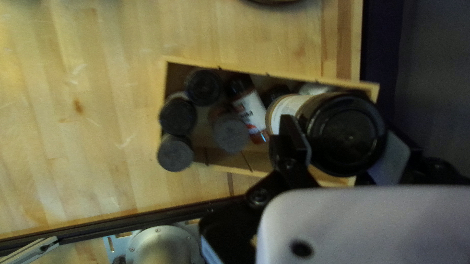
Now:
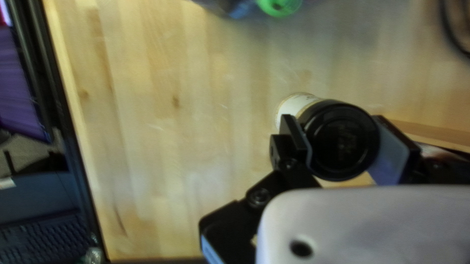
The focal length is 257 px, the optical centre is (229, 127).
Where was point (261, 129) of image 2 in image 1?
[59, 75]
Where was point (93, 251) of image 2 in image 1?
out of view
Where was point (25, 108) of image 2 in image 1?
out of view
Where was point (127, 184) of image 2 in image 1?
out of view
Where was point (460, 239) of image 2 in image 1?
on the gripper
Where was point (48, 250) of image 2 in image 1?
out of view
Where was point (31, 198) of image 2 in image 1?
out of view
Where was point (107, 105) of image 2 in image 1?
out of view
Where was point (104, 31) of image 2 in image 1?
out of view
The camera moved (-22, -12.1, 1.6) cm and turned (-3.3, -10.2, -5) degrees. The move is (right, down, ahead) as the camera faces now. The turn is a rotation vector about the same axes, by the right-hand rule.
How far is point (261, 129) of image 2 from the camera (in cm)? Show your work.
Same point in image 1: (59, 75)
Lens distortion: small
With the camera's turn undone = (59, 75) rotated by (3.3, 10.2, 5) degrees = (122, 53)
Shift in x = 122 - 261 = -139 px
Pixels from centre = 122 - 229 = -107 px
Depth = (focal length * move right - pixels from centre * move ahead) / shift = (257 * (-22) - (-107) * 1.6) / (-139) = (-5654 - (-171.2)) / (-139) = -5482.8 / (-139) = 39.4 cm
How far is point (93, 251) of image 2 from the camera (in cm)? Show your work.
Same point in image 1: out of view, so can't triangulate
Depth ≈ 47.7 cm
